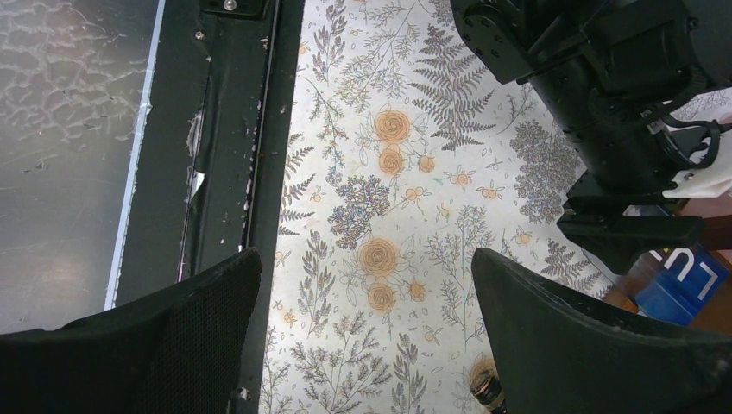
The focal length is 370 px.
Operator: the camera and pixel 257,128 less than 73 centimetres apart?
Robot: yep
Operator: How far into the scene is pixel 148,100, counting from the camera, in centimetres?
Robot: Pixel 148,100 sits about 40.5 centimetres away.
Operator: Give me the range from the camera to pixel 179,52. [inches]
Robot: I'd say 16.3 inches.
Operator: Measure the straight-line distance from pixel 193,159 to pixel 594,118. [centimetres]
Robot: Close to 37.1 centimetres.
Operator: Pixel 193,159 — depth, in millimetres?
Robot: About 398 millimetres from the camera.
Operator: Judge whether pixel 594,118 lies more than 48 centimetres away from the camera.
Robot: nope
